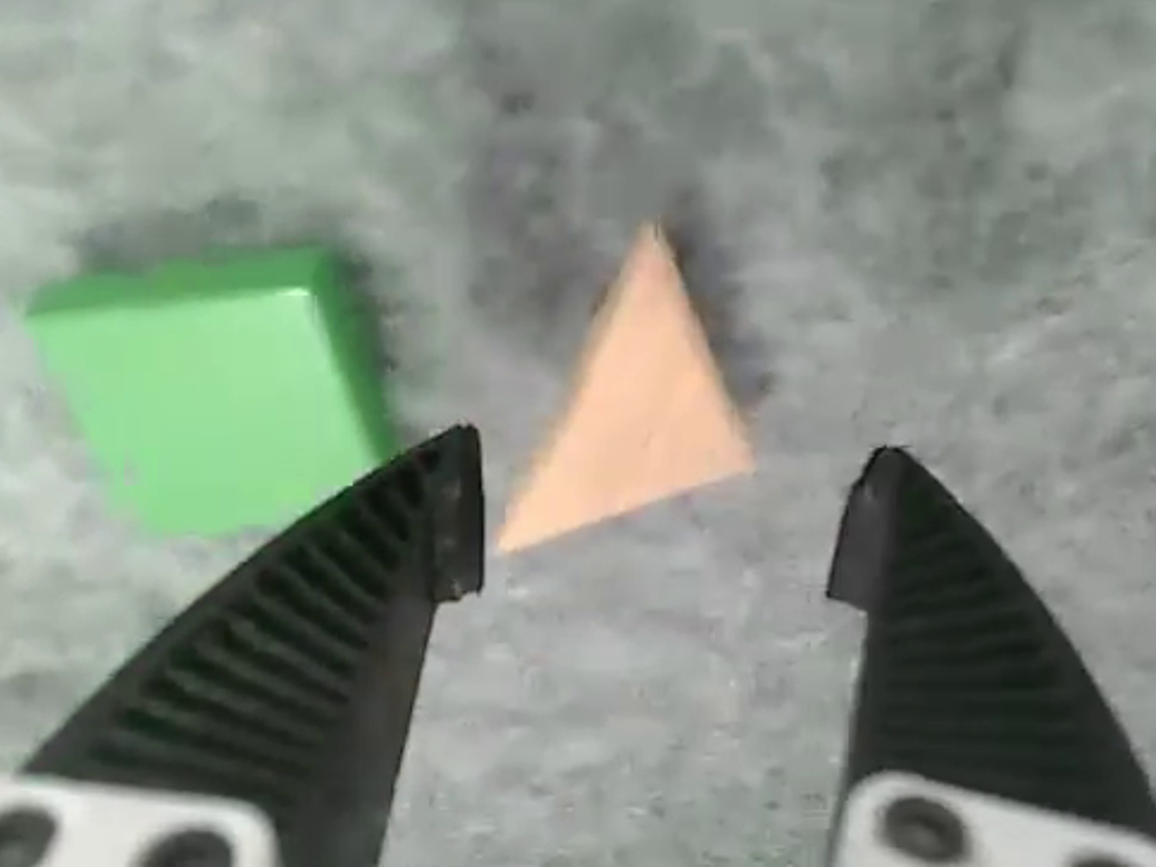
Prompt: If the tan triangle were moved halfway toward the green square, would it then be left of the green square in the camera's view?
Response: no

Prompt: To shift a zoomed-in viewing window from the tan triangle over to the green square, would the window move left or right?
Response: left

